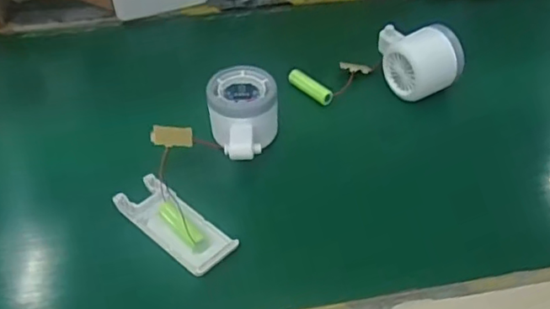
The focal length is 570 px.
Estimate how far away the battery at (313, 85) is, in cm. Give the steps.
Opposite edges: (289, 72), (331, 101)
Real size ≈ 4.9 cm
Apparent size = √((331 − 289)² + (101 − 72)²) = 51 px
Depth = focal length × real size ÷ apparent size = 570 × 4.9 ÷ 51 = 54.8 cm
